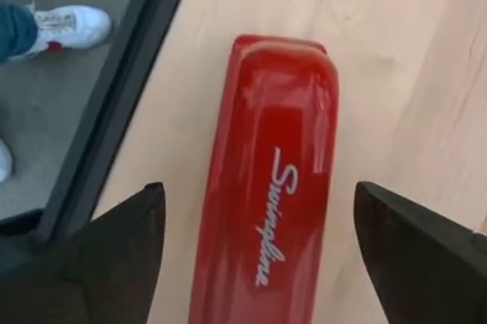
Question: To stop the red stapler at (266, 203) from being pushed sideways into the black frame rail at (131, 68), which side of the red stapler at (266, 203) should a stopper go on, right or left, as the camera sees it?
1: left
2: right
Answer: 1

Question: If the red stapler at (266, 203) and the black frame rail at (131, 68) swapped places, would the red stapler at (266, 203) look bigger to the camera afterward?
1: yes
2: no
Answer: 2

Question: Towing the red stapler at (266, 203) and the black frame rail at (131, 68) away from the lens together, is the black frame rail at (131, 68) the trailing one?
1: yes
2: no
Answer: 2

